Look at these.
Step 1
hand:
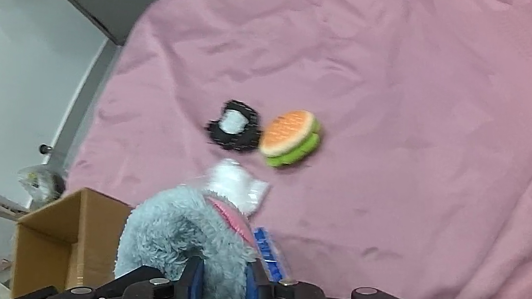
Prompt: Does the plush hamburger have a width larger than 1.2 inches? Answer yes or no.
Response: Yes.

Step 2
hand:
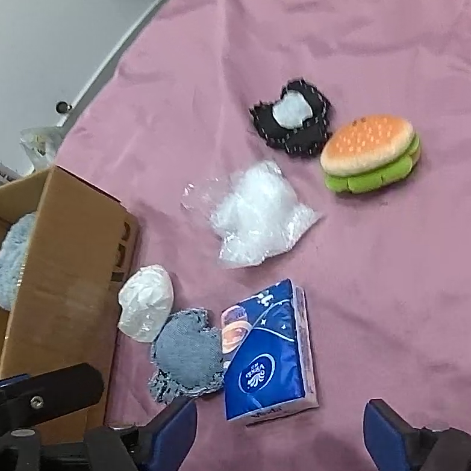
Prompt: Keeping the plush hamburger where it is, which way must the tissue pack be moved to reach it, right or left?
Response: Right.

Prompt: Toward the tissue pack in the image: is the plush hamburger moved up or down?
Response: Down.

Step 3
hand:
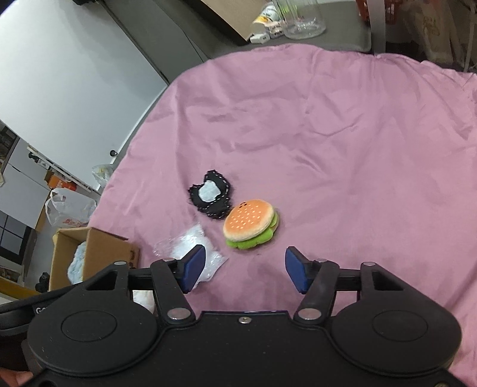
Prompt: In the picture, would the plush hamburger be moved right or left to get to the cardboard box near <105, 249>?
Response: Left.

